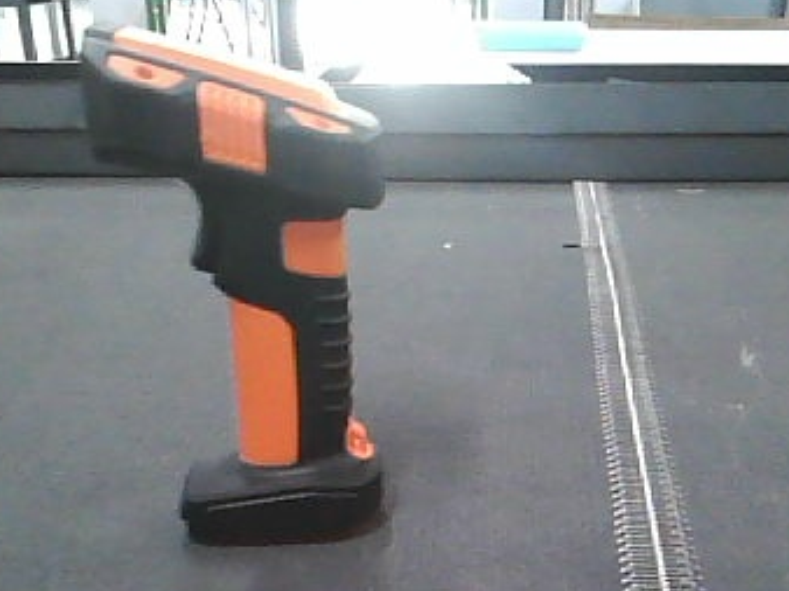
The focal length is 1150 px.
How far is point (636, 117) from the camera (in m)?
0.951
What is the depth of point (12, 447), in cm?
51.0
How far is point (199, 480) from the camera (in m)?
0.427
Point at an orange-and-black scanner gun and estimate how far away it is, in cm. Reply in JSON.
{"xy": [271, 150], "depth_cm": 35.3}
